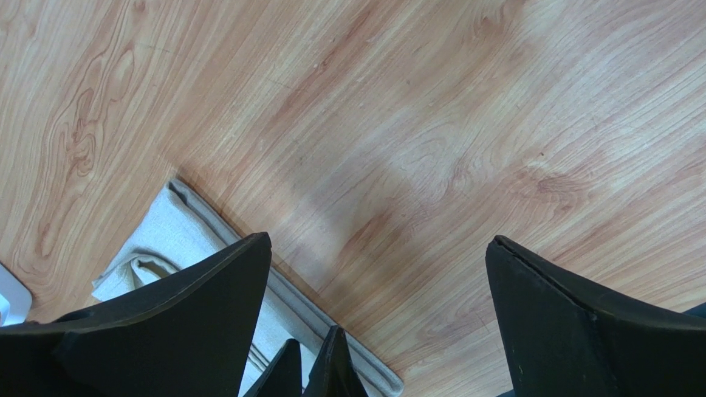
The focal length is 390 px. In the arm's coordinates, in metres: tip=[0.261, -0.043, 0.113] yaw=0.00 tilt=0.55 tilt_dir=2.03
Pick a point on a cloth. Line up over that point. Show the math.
Cloth: pixel (183, 233)
Going straight down, the gripper lands at: (421, 164)
Offset right in the image: about -0.188 m
Offset up in the image: about -0.069 m
Image right, in the arm's axes = (cos(yaw), sin(yaw)) = (cos(0.00), sin(0.00)) = (1.000, 0.000)
Image up, in the arm's axes = (-sin(yaw), cos(yaw)) = (0.000, 1.000)
Move = offset right * image right + offset up * image up = -0.188 * (1.000, 0.000) + (-0.069) * (0.000, 1.000) = (-0.188, -0.069) m
Target = tip + move = (0.261, -0.043) + (-0.188, -0.069) = (0.073, -0.112) m
Length of the move = sqrt((-0.188)^2 + (-0.069)^2) = 0.200 m
Already lined up (within 0.02 m)? 0.200 >= 0.02, so no
